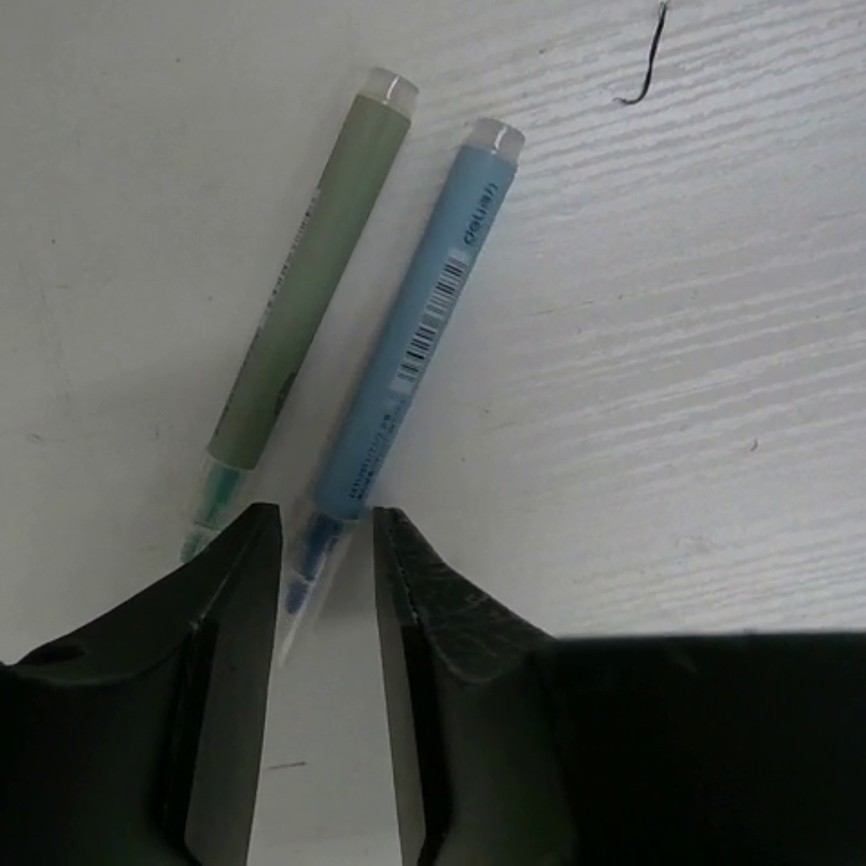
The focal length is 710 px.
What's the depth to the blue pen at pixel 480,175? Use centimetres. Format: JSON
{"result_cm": 13.0}
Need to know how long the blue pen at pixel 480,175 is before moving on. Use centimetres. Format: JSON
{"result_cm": 11.4}
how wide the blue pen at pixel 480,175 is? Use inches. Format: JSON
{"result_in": 0.4}
